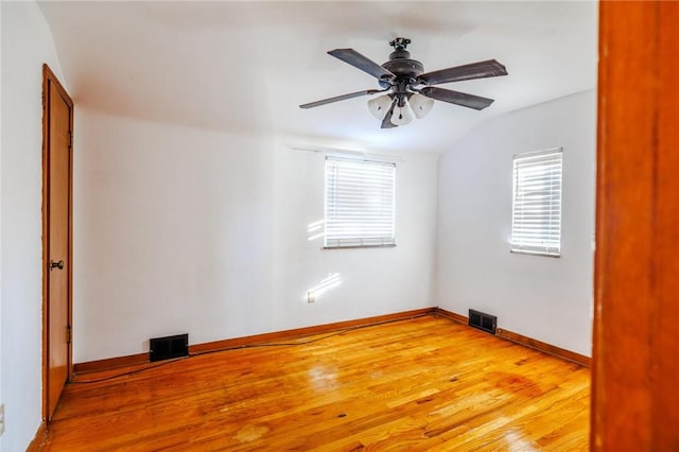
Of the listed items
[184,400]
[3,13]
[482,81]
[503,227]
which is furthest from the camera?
[503,227]

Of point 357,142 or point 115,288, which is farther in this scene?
point 357,142

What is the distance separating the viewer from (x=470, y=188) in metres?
4.19

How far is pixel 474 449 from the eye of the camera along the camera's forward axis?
1938 millimetres

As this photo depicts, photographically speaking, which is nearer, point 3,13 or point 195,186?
point 3,13

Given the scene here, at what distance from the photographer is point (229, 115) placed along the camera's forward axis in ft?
10.2

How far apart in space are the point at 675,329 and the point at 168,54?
113 inches

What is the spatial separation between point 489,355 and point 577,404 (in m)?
0.87

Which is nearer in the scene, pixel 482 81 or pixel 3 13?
pixel 3 13

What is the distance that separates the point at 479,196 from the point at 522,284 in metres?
1.09

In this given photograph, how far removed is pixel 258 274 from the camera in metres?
3.50

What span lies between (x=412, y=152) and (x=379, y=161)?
0.52 meters

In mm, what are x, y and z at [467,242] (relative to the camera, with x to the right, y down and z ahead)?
(1556, 200, 4230)

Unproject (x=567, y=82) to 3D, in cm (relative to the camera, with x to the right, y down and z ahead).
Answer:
(190, -120, 291)

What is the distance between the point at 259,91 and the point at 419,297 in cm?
316

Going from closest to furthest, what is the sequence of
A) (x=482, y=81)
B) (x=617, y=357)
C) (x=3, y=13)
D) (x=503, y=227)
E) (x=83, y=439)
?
(x=617, y=357) → (x=3, y=13) → (x=83, y=439) → (x=482, y=81) → (x=503, y=227)

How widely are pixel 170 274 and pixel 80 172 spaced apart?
108 centimetres

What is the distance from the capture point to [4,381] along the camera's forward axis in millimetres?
1526

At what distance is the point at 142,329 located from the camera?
301 centimetres

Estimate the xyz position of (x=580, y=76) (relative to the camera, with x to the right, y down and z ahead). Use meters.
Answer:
(1.95, -1.21, 2.81)

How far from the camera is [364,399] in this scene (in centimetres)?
246

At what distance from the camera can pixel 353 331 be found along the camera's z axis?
393cm

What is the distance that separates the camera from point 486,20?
212 cm
